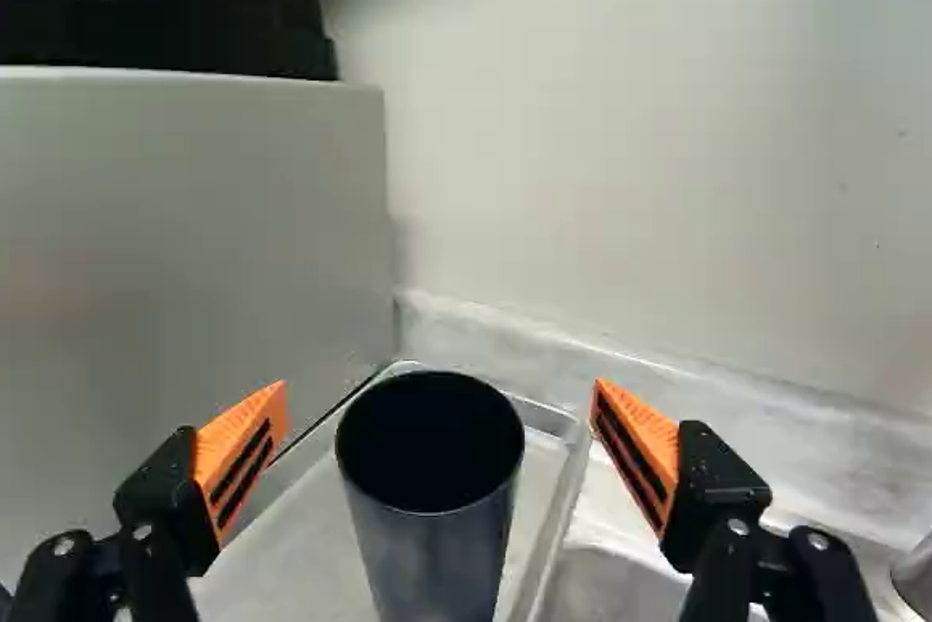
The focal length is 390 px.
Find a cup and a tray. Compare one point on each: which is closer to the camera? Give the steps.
Cup: pixel (430, 443), depth ≈ 23.0 cm
Tray: pixel (284, 601), depth ≈ 26.7 cm
Comparison: 23.0 < 26.7
Closer: cup
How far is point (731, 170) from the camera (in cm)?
30.2
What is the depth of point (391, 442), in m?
0.22
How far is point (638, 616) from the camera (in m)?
0.27
